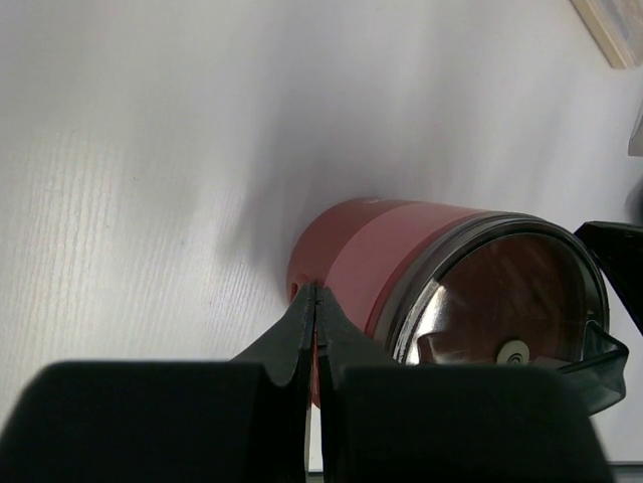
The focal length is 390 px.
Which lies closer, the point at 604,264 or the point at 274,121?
the point at 604,264

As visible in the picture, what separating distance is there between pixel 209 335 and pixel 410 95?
0.27 metres

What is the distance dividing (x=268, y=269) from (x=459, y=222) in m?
0.18

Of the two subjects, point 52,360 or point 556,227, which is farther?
point 52,360

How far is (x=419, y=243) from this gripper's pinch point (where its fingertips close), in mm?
66

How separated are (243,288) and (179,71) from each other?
0.563 ft

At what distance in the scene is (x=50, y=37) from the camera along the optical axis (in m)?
0.25

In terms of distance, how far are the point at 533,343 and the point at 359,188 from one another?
0.19 meters

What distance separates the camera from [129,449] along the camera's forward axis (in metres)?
0.03

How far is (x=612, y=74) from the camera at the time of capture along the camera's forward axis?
0.43 metres

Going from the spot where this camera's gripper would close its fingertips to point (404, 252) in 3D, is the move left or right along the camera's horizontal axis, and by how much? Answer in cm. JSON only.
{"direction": "right", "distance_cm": 4.2}

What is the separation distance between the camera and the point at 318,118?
32.3 centimetres

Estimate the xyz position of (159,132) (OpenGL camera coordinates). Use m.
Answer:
(-0.119, 0.082, -0.283)

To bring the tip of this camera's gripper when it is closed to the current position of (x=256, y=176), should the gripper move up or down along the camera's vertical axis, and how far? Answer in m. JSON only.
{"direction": "up", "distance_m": 0.074}

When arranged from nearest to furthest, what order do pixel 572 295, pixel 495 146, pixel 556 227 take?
pixel 556 227 → pixel 572 295 → pixel 495 146

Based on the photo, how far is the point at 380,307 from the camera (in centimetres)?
18.1

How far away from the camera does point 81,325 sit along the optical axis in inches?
11.38

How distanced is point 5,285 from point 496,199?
428 mm

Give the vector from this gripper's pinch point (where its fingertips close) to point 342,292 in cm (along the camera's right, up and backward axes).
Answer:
(1.2, -0.6, -6.2)

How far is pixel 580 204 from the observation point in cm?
44.9

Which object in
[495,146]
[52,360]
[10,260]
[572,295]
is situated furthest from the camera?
[495,146]

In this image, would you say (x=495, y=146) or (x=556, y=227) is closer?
(x=556, y=227)

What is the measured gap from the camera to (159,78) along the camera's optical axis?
277 mm

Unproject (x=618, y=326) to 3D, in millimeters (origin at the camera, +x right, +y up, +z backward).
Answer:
(393, -108, -515)

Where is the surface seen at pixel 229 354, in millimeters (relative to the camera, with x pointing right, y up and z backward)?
(-80, -93, -334)

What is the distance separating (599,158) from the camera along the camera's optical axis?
44.6 cm

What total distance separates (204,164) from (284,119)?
7.3cm
